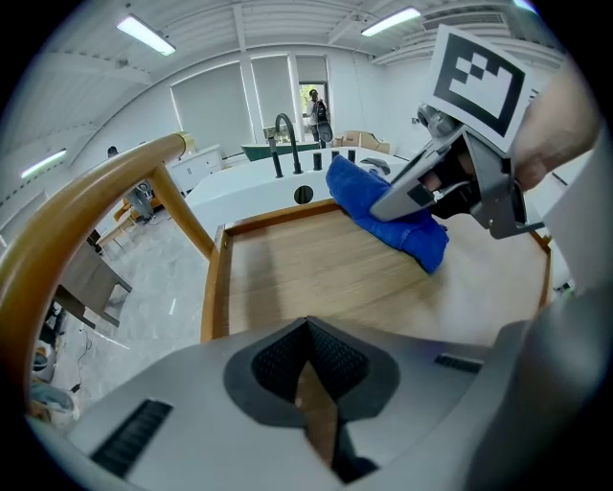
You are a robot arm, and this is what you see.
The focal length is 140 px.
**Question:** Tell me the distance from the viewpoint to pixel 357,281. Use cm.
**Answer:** 13.0 centimetres

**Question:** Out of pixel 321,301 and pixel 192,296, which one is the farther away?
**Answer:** Pixel 192,296

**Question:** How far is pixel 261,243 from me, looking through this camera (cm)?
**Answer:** 17.2 centimetres

